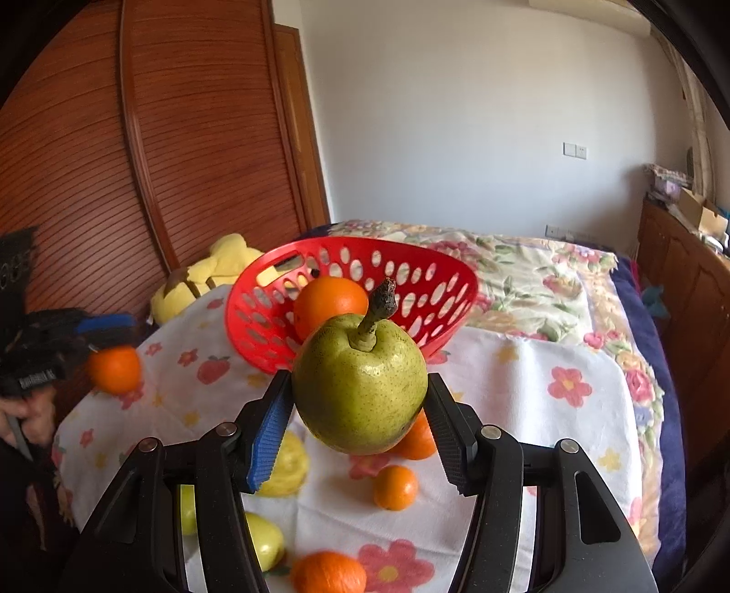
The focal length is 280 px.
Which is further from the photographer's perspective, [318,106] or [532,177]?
[318,106]

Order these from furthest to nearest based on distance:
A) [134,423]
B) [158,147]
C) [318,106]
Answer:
[318,106] → [158,147] → [134,423]

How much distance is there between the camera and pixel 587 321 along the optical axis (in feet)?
2.049

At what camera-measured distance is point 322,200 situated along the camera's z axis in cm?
224.9

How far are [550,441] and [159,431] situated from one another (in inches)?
15.61

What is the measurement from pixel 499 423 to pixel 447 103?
1.931 meters

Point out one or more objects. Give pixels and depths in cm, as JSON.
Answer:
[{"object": "red basket", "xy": [255, 319], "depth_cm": 28.5}]

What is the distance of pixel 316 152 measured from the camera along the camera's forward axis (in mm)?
2068

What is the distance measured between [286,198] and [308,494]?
1.231m

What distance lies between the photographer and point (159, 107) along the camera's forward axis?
0.568 meters

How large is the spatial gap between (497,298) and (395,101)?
1607 mm

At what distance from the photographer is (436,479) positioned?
18.0 centimetres

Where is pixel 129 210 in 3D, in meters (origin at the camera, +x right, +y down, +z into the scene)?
(-0.710, -0.288, 0.629)

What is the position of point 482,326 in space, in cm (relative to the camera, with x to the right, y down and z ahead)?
(33.5, 6.5, 69.6)

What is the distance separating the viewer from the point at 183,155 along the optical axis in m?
0.716

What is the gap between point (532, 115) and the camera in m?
1.209

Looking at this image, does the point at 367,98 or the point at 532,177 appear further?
the point at 367,98

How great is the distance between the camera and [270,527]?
0.443ft
